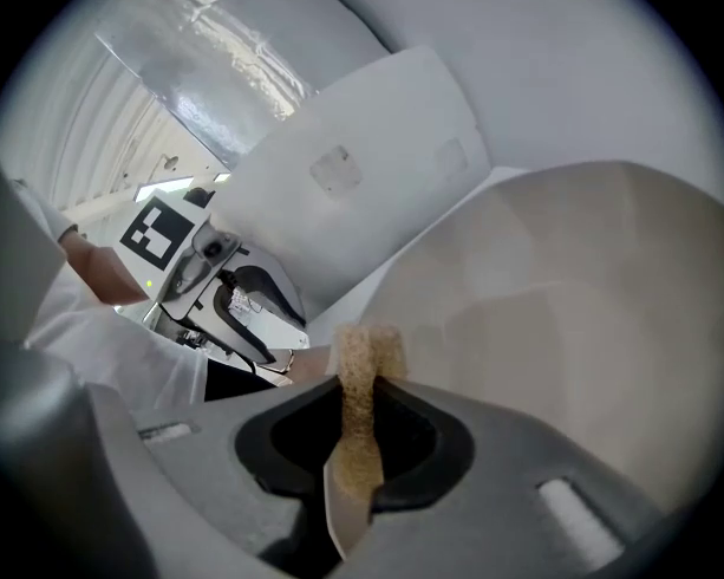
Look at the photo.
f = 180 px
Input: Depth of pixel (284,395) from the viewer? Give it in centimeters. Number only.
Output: 7.3
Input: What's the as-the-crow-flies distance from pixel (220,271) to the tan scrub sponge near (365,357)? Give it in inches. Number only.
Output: 6.6
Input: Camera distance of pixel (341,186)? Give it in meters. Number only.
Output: 0.230
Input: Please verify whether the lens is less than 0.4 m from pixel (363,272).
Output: yes
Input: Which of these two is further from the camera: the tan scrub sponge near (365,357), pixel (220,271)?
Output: pixel (220,271)
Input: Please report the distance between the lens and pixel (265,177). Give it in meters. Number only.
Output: 0.200
